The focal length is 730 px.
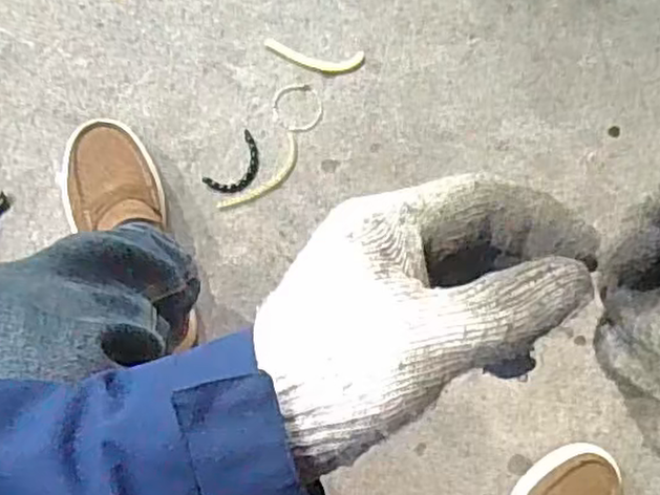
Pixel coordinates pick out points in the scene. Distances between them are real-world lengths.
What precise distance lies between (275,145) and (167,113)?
0.131m

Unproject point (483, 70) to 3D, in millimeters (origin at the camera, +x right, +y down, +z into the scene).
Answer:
(193, -215, 945)

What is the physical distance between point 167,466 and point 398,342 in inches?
3.51

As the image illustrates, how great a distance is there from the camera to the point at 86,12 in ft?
2.951

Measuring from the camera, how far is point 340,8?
0.939 m

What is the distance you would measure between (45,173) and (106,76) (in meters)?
0.135

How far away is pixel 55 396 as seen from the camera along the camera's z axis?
26.8 cm

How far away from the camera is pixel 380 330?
0.804ft

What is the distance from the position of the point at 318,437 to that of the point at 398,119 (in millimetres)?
718

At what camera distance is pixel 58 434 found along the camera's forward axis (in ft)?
0.834

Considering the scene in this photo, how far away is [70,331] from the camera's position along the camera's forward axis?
1.139 feet

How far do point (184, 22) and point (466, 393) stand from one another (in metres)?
0.558

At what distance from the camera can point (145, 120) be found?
883mm

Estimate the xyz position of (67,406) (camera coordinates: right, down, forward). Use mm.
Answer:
(-96, 59, 263)

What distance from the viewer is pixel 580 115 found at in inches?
37.34

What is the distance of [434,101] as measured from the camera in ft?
3.059

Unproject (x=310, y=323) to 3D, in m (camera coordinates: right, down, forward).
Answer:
(-0.007, 0.028, 0.254)
